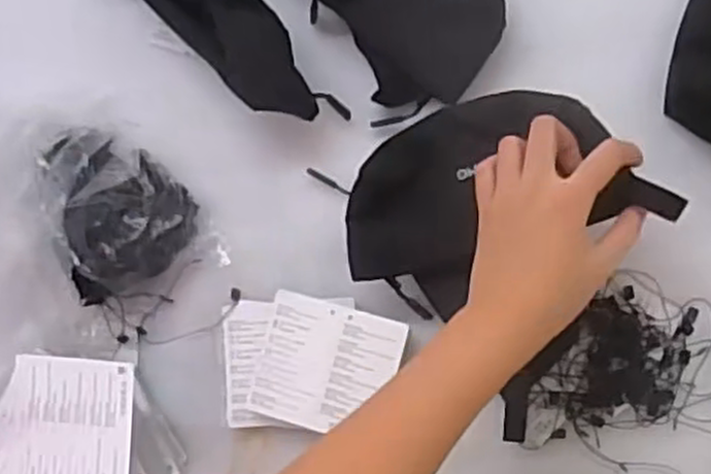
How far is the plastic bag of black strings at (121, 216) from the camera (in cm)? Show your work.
Opposite edges: (98, 129), (98, 305)
Physical span ≈ 12.7 cm
Apparent span = 305 - 129 = 176 px
Focal length ≈ 800 px
Depth = focal length × physical span / apparent span = 800 × 12.7 / 176 = 57.7 cm
